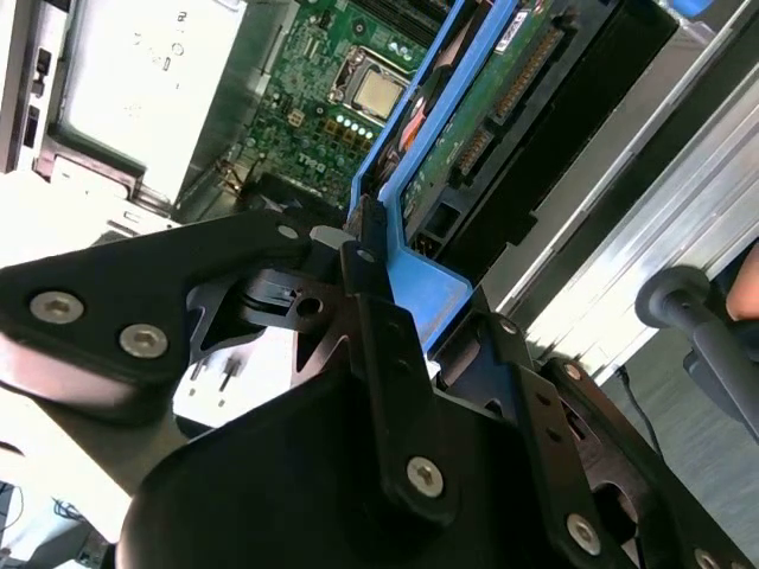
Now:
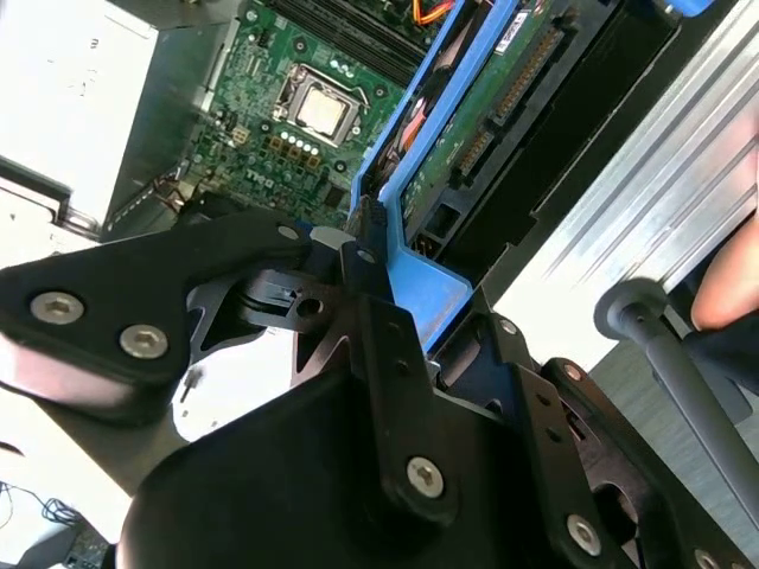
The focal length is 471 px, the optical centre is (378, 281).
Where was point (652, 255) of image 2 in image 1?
[696, 243]
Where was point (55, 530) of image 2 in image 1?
[65, 527]
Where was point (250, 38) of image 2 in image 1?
[311, 19]
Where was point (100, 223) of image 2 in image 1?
[171, 201]
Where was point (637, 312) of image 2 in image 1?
[681, 299]
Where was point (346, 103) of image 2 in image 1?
[403, 86]
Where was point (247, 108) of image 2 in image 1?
[303, 91]
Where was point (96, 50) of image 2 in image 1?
[183, 23]
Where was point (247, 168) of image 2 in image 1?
[299, 152]
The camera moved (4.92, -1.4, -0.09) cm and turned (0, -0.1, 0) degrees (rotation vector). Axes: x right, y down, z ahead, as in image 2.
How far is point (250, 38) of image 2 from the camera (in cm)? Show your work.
In image 1: (311, 19)
Lens distortion: small
With the camera's turn undone = (311, 19) rotated by (0, 0.1, 0) degrees = (312, 19)
Parallax in x = 312 - 250 = 62 px
Pixels from centre = 312 - 378 = -66 px
Depth = (focal length × move right - pixels from centre × move ahead) / parallax = (471 × 4.92 - (-66) × (-0.09)) / 62 = (2317.32 - 5.94) / 62 = 2311.38 / 62 = 37.3 cm
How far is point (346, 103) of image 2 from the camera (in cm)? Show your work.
In image 1: (403, 86)
Lens distortion: small
With the camera's turn undone = (403, 86) rotated by (0, 0.1, 0) degrees = (404, 86)
Parallax in x = 404 - 346 = 58 px
Pixels from centre = 404 - 378 = 26 px
Depth = (focal length × move right - pixels from centre × move ahead) / parallax = (471 × 4.92 - 26 × (-0.09)) / 58 = (2317.32 - (-2.34)) / 58 = 2319.66 / 58 = 40.0 cm
